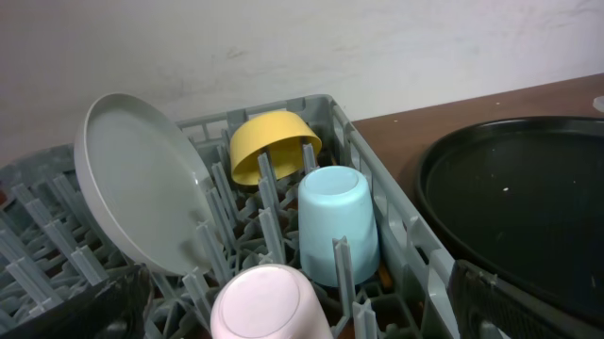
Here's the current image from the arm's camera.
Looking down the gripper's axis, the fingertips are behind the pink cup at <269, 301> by 0.046 m.
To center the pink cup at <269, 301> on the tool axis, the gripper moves 0.017 m to the left and 0.064 m down.
